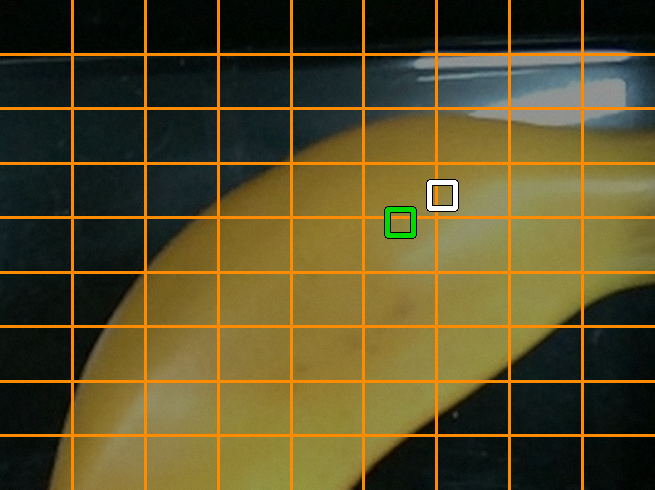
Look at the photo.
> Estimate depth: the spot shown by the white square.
11cm
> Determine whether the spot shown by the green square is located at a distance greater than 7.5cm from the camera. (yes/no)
Yes
